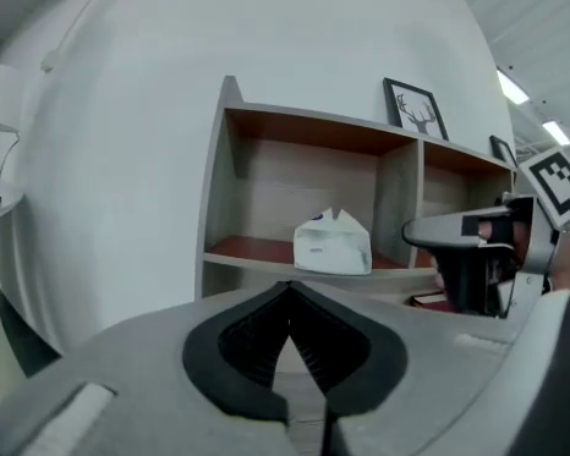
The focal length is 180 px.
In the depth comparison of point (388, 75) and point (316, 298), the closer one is point (316, 298).
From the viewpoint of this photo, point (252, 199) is 36.3 cm away.
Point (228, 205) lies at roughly 32.6 cm from the camera.
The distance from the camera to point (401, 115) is 30.9 cm.
